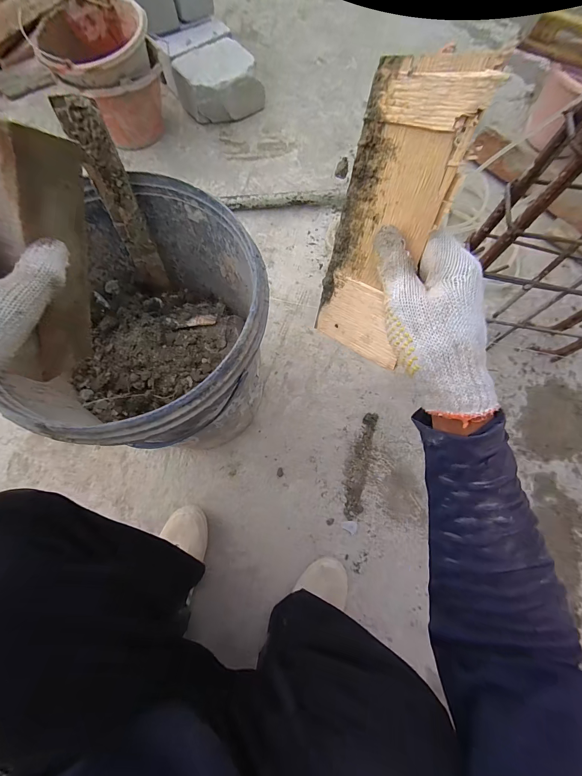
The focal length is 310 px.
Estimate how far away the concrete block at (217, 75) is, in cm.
85.5
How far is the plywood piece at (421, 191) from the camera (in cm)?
25.3
